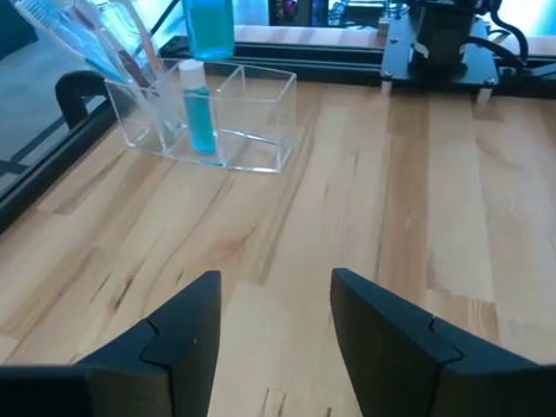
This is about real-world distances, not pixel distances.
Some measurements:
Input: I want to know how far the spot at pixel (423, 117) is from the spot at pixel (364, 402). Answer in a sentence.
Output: A string stretched from the spot at pixel (423, 117) to the spot at pixel (364, 402) would measure 16.0 inches.
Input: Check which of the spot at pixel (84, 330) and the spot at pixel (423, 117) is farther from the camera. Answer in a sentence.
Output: Out of the spot at pixel (84, 330) and the spot at pixel (423, 117), the one further from the camera is the spot at pixel (423, 117).
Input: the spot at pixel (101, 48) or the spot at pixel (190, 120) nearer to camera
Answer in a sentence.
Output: Of the two, the spot at pixel (101, 48) and the spot at pixel (190, 120), the one nearest the camera is the spot at pixel (101, 48).
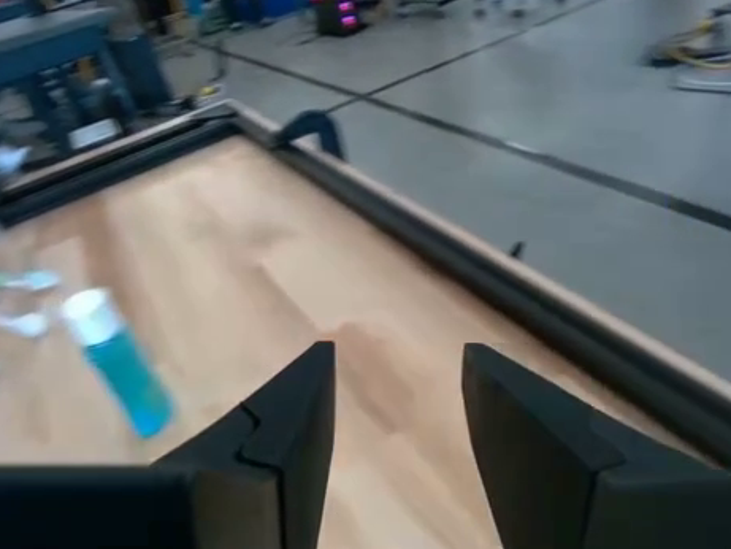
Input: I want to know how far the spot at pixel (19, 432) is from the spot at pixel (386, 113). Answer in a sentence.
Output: A string stretched from the spot at pixel (19, 432) to the spot at pixel (386, 113) would measure 111.8 inches.
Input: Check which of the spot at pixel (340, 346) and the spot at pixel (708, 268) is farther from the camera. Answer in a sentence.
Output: Out of the spot at pixel (340, 346) and the spot at pixel (708, 268), the one further from the camera is the spot at pixel (708, 268).
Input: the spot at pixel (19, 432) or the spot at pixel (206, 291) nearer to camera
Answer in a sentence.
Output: Of the two, the spot at pixel (19, 432) and the spot at pixel (206, 291), the one nearest the camera is the spot at pixel (19, 432).
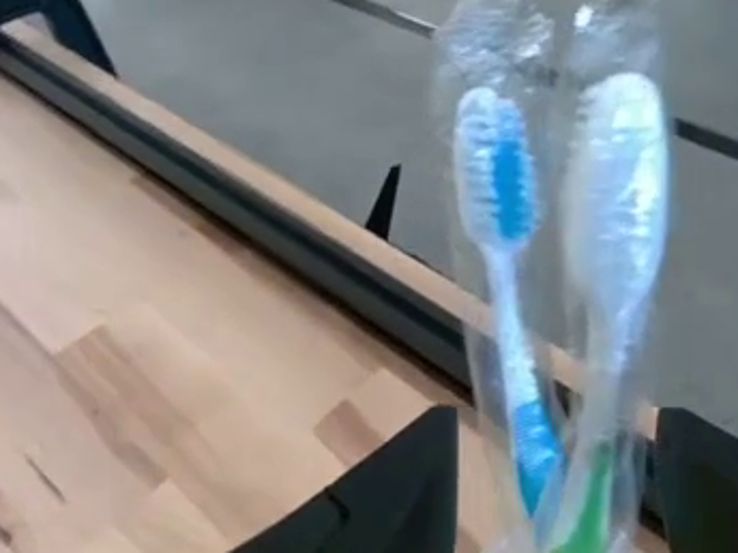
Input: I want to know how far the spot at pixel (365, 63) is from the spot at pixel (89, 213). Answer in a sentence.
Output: A string stretched from the spot at pixel (365, 63) to the spot at pixel (89, 213) would measure 73.5 inches.
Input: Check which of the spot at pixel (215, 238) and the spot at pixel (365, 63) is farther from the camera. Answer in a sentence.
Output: Out of the spot at pixel (215, 238) and the spot at pixel (365, 63), the one further from the camera is the spot at pixel (365, 63).
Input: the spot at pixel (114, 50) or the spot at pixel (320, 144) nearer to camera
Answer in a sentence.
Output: Of the two, the spot at pixel (114, 50) and the spot at pixel (320, 144), the one nearest the camera is the spot at pixel (320, 144).
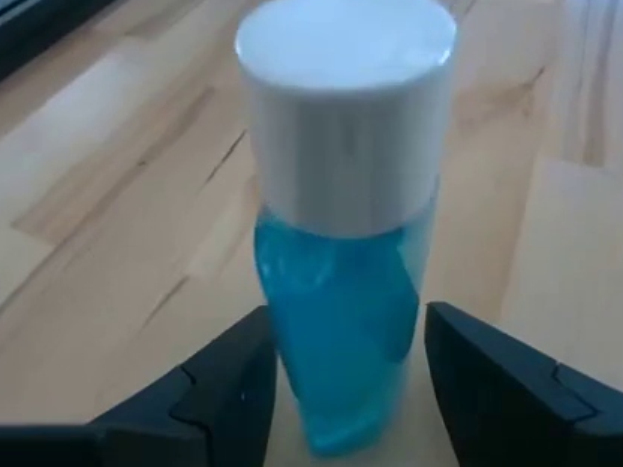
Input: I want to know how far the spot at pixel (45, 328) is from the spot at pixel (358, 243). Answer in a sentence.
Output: A string stretched from the spot at pixel (45, 328) to the spot at pixel (358, 243) would measure 4.2 inches.
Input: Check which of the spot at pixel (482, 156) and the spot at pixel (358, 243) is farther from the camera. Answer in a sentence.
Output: Out of the spot at pixel (482, 156) and the spot at pixel (358, 243), the one further from the camera is the spot at pixel (482, 156).
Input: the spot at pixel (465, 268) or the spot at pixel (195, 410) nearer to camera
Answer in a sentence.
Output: Of the two, the spot at pixel (465, 268) and the spot at pixel (195, 410), the one nearest the camera is the spot at pixel (195, 410).
